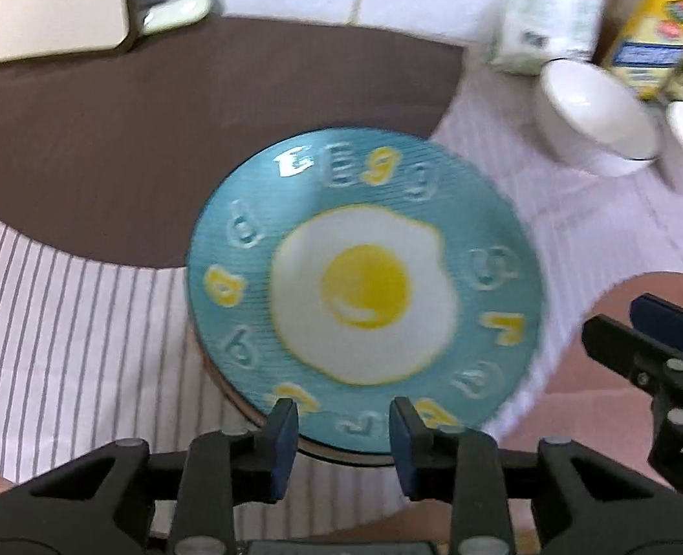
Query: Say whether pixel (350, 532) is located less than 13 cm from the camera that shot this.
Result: No.
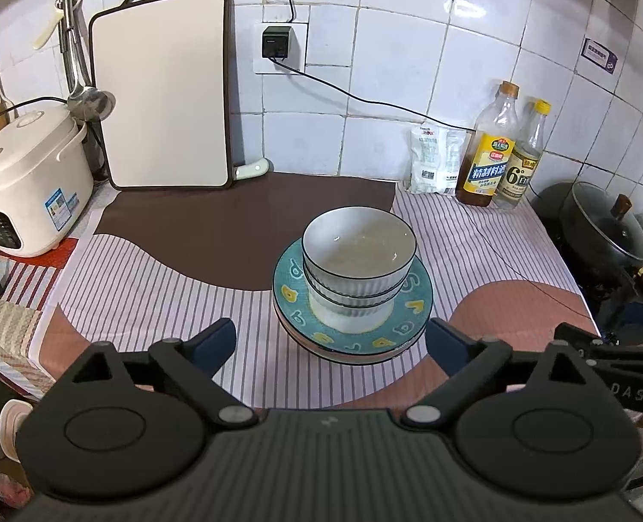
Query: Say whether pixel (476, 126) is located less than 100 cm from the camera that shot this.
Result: Yes.
